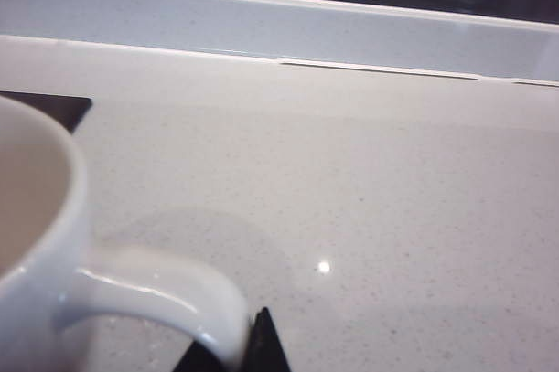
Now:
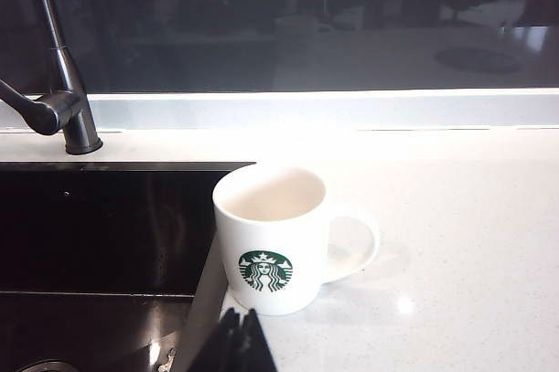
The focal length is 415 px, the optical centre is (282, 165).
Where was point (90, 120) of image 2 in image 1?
out of view
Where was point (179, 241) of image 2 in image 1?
out of view
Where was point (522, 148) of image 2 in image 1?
[528, 113]
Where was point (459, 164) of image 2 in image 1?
[442, 133]
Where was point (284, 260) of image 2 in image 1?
out of view
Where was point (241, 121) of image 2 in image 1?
[90, 31]
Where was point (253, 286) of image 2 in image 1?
out of view
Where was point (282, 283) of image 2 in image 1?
out of view
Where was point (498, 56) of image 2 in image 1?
out of view
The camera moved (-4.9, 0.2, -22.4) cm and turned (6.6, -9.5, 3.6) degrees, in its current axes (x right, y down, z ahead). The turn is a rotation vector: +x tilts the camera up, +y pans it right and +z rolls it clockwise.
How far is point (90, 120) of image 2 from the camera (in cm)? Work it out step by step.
In image 1: out of view, so can't triangulate
Depth ≈ 58.1 cm
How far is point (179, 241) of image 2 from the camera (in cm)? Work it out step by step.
In image 1: out of view, so can't triangulate
Depth ≈ 55.7 cm
